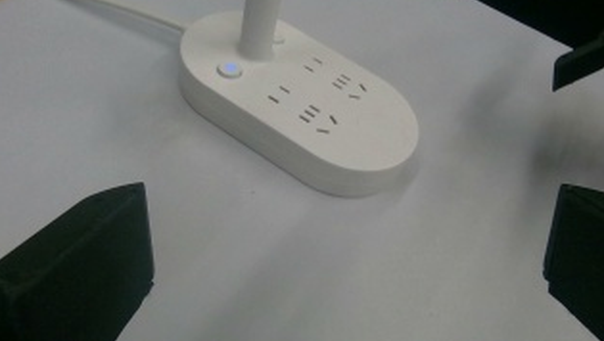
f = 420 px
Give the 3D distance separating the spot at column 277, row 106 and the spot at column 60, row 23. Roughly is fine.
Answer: about 7 in
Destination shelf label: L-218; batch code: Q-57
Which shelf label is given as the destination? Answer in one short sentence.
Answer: The destination shelf label is L-218.
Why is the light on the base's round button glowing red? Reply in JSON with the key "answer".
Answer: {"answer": "The button's light is not red; it glows blue."}
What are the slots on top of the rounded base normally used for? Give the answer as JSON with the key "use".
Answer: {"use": "plugging in electrical devices to power them"}
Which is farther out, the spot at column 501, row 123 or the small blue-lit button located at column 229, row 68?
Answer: the spot at column 501, row 123
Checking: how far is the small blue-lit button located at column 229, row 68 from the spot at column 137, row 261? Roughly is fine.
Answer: about 8 in
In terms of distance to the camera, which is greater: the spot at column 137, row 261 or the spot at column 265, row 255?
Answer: the spot at column 265, row 255
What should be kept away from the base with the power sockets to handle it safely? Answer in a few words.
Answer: Water and wet hands
